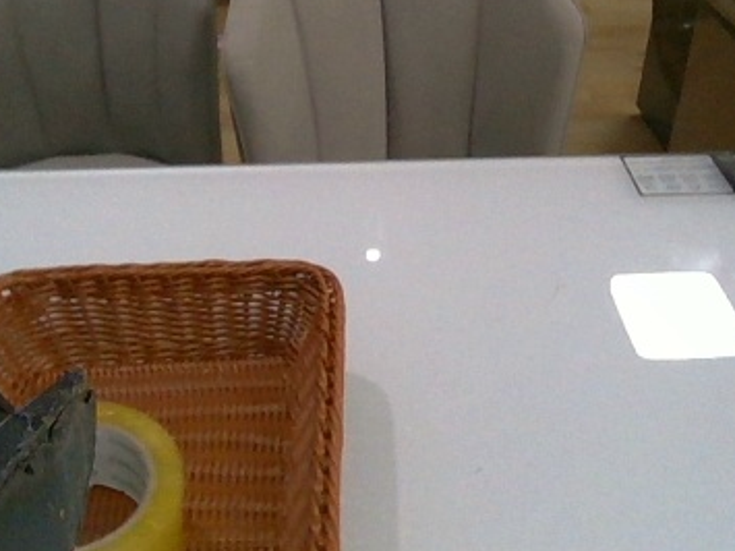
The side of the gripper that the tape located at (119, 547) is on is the left.
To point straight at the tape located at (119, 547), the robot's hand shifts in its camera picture down.
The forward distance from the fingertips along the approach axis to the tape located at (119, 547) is 180 mm.
